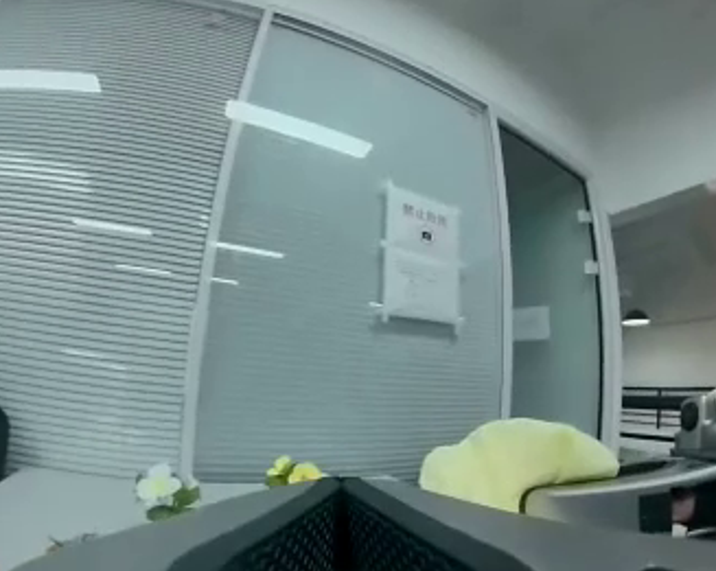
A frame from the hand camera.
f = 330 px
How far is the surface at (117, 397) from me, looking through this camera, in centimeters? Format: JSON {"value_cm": 67.6}
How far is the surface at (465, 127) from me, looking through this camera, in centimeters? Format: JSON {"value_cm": 146.2}
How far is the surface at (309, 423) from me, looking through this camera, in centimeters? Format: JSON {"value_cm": 89.0}
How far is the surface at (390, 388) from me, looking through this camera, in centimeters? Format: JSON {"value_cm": 102.4}
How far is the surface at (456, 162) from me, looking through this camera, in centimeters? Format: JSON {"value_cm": 137.5}
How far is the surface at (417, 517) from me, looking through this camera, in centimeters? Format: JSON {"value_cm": 7.1}
